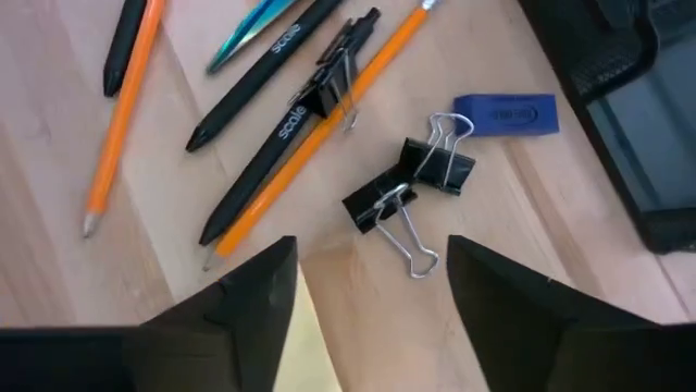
Does pointing the jaws straight at the blue eraser at (506, 114) require an upward or a downward shift in the gripper camera image?
Answer:
For the jaws to point directly at the blue eraser at (506, 114), the camera frame direction is up.
What translation of the gripper, in its own frame, lands the fingertips on the orange pencil at (112, 147)?
Answer:
Your fingertips get to the orange pencil at (112, 147) if you move the hand 12.5 cm to the left, 1.8 cm up and 7.3 cm forward.
The black clip at (327, 86): how do the jaws need to move on all three axes to get there?
Answer:
Reaching the black clip at (327, 86) means the fingers travel 1.9 cm to the left, 4.6 cm up and 5.9 cm forward.
sideways and vertical correction to aim the gripper at the black pen at (211, 125)?
Answer:
In the plane perpendicular to the gripper's axis, the tool must move to align with the black pen at (211, 125) by 7.6 cm to the left and 2.7 cm up.
Find the left/right offset of the blue eraser at (506, 114) relative to the tips of the gripper.
Answer:
The arm's lateral step to align the jaws with the blue eraser at (506, 114) is 6.8 cm to the right.
How far does the camera sit from the blue eraser at (506, 114)?
Answer:
From where the picture was taken, the blue eraser at (506, 114) is about 17.5 cm away.
